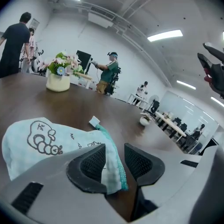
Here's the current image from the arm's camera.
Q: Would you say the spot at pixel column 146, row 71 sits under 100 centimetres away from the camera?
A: No.
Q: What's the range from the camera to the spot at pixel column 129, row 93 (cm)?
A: 370.7 centimetres, roughly.
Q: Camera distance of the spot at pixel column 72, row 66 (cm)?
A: Close to 24.7 centimetres.
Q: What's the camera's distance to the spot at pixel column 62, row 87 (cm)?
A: Somewhere near 26.9 centimetres.
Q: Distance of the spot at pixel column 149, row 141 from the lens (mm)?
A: 261 millimetres or so.
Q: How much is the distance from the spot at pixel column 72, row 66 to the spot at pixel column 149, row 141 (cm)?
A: I get 49.0 centimetres.
